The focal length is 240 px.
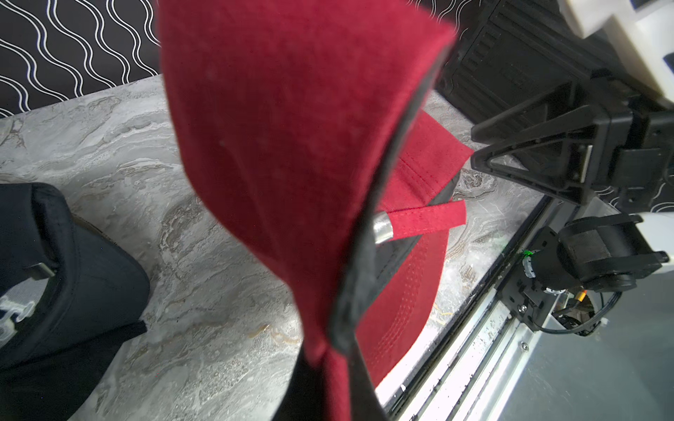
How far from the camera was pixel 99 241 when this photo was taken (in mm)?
251

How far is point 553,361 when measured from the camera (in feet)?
1.159

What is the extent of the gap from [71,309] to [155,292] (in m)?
0.084

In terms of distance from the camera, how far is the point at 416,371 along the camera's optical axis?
32.4 centimetres

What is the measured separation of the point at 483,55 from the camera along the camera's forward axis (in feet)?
1.680

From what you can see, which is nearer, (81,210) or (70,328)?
(70,328)

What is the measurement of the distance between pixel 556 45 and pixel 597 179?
1.335ft

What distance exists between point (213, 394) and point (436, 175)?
335 millimetres

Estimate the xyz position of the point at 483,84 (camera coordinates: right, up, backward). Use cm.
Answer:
(34.4, 24.5, -53.6)

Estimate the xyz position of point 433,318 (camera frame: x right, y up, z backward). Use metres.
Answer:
(0.154, -0.171, -0.359)

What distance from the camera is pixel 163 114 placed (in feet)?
1.510

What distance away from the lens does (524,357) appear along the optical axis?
0.350m

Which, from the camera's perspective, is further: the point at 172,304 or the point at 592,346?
the point at 592,346

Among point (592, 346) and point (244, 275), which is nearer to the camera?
point (244, 275)

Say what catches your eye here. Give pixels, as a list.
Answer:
- silver metal buckle (383,227)

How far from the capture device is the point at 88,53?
0.432m

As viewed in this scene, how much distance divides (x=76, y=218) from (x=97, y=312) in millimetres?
98

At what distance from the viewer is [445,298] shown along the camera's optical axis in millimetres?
377
